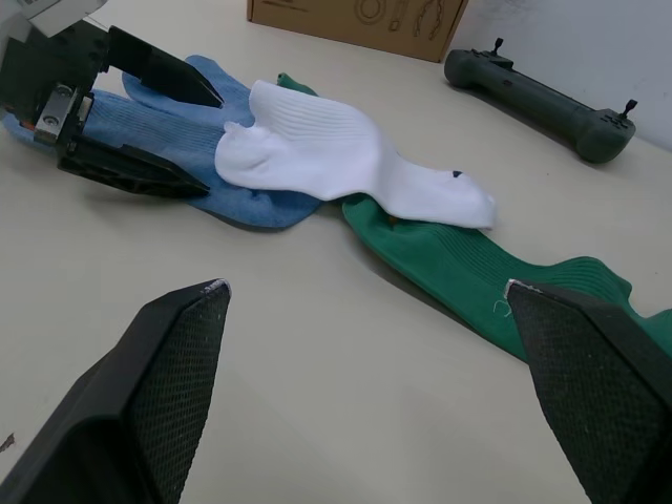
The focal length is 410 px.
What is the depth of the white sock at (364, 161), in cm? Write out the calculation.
Real span ≈ 18.2 cm
Endpoints: (224, 127), (483, 191)
Apparent span = √((483 - 224)² + (191 - 127)²) = 267 px
Distance from the camera = focal length × real span / apparent span = 410 × 18.2 / 267 = 27.9 cm
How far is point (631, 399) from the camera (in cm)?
6.0
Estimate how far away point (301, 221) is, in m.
0.25
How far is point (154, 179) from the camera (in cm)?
22.1
